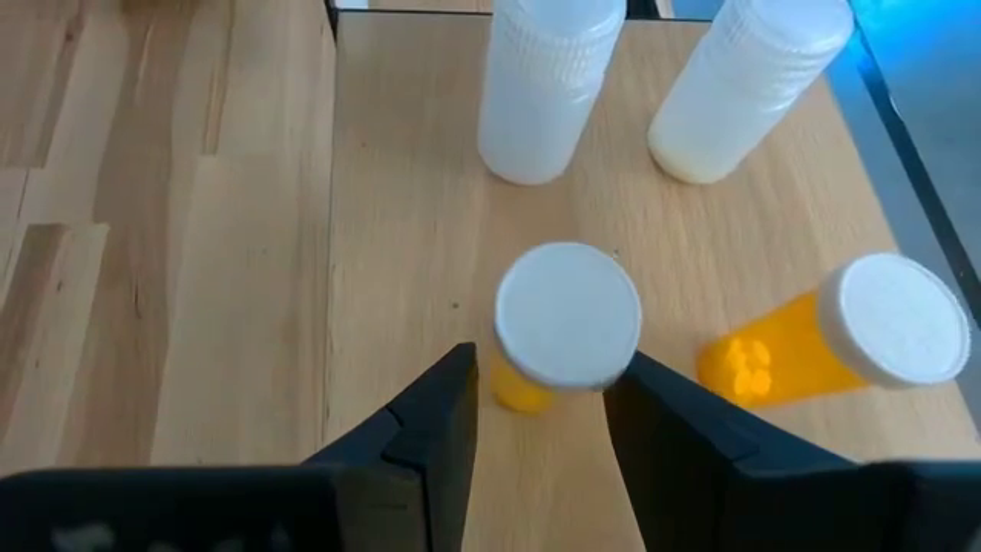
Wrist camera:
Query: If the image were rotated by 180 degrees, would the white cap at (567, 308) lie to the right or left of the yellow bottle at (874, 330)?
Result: Right.
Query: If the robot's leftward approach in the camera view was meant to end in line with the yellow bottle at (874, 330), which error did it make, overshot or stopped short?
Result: Overshot.
